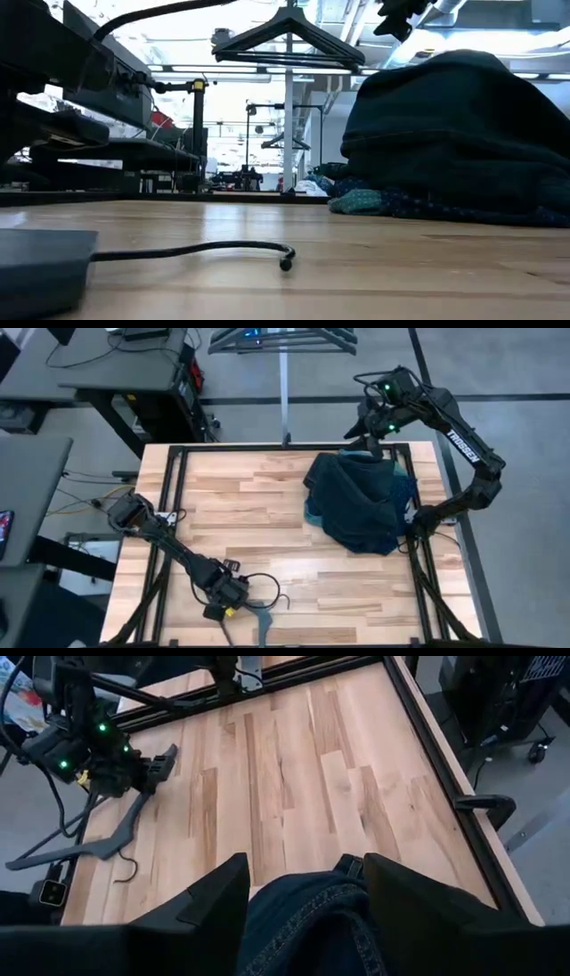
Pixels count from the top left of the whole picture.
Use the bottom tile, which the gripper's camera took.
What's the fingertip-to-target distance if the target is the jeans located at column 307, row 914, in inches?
4.1in
